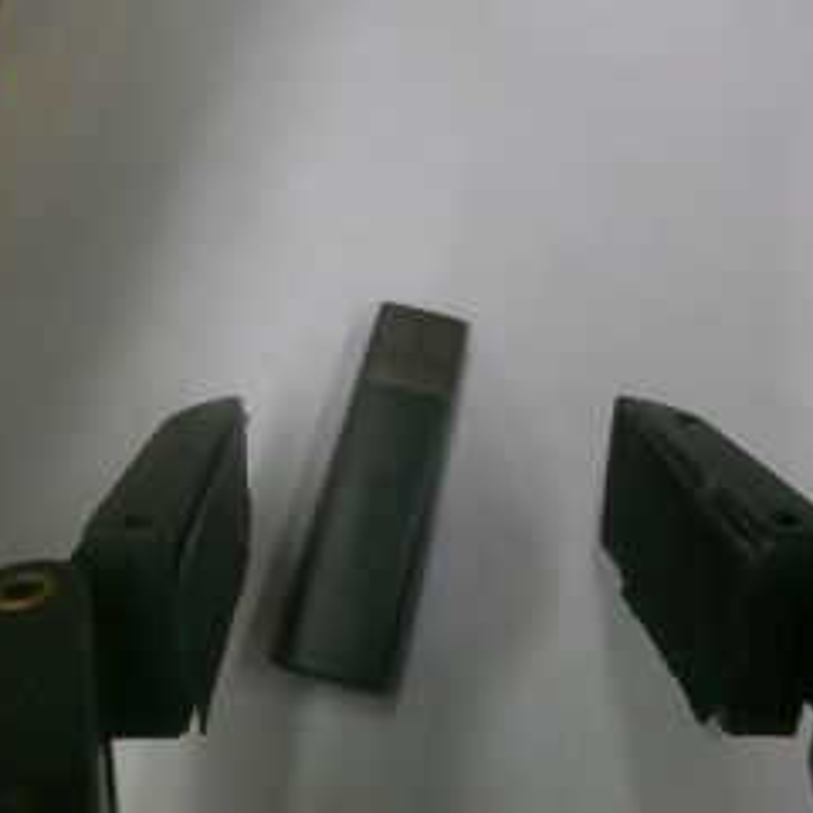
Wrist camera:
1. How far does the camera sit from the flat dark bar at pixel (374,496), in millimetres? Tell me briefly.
Roughly 113 mm.
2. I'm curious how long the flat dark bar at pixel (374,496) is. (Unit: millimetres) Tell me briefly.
60 mm.
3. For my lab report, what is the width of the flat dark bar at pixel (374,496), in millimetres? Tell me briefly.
I'd say 17 mm.
